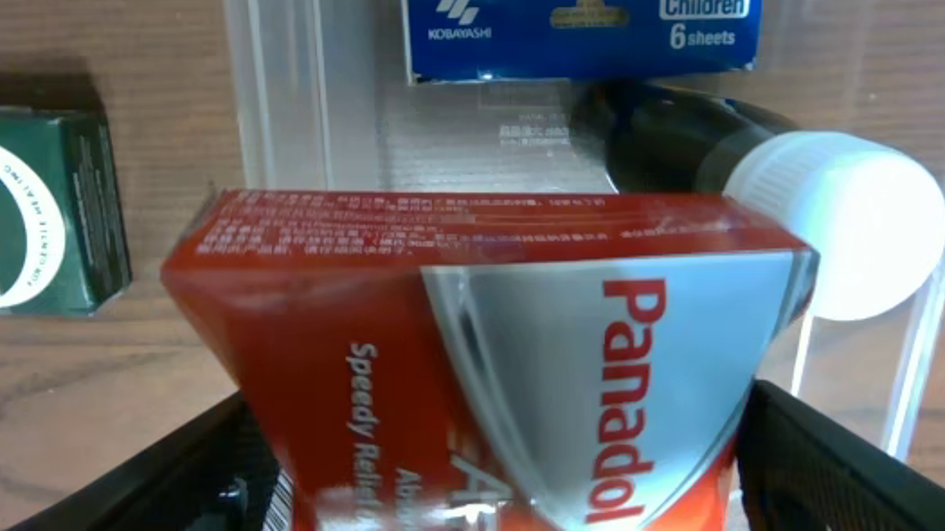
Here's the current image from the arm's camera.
which way would the green Zam-Buk box located at (x=18, y=234) have to go, left or right, to be in the middle of the frame horizontally?
Answer:
right
Would a 1.6 inches advance along the gripper axis move the fingertips beyond the level of the green Zam-Buk box located at (x=18, y=234)? Reply YES or NO.
Answer:
NO
